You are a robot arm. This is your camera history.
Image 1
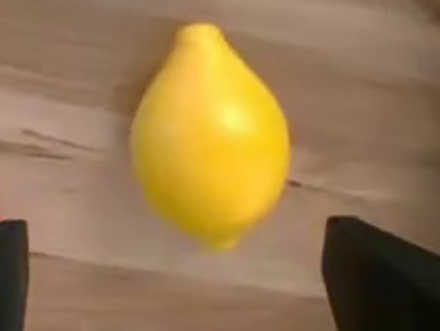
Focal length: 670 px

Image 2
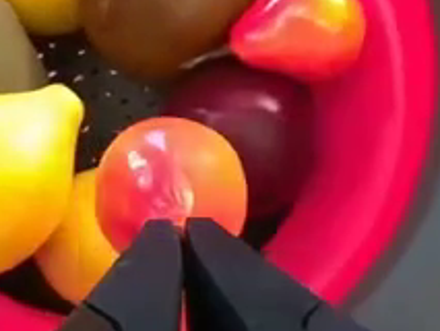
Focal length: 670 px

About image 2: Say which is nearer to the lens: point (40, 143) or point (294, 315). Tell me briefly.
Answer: Point (294, 315), it seems.
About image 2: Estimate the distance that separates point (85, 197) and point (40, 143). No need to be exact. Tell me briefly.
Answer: Approximately 26 mm.
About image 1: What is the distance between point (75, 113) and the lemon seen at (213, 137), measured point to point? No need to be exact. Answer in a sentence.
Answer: They're about 49 mm apart.
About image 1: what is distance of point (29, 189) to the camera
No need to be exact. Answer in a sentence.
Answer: It's 207 mm away.
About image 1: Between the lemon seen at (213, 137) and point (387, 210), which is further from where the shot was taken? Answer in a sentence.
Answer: The more distant is point (387, 210).
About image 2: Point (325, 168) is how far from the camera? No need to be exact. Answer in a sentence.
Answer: Point (325, 168) sits about 193 mm away.
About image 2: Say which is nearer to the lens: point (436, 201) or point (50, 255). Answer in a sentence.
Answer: Point (436, 201) is the nearer one.
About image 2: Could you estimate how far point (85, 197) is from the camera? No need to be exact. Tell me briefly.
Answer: Close to 183 mm.
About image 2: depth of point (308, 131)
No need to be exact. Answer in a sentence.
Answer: It's about 194 mm away.
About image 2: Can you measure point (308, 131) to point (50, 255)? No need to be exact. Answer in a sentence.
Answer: I'd say 80 mm.
